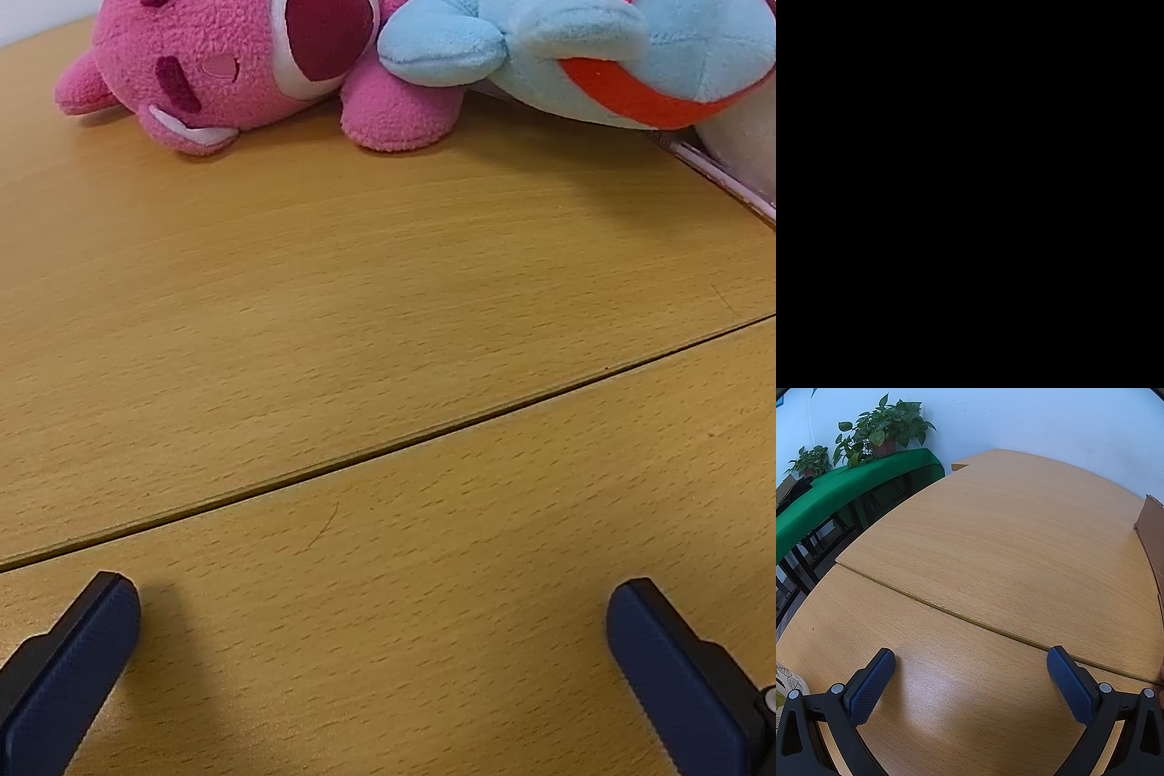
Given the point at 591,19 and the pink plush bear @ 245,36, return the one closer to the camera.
The point at 591,19

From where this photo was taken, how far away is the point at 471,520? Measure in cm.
12.2 cm

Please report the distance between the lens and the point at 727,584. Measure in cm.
11.0 cm

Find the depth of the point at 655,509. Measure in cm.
12.3 cm

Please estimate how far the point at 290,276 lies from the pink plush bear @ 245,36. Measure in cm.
11.0 cm

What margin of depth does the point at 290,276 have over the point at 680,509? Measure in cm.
5.2 cm

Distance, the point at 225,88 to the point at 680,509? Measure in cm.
22.6 cm

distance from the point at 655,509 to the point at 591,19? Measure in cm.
13.7 cm

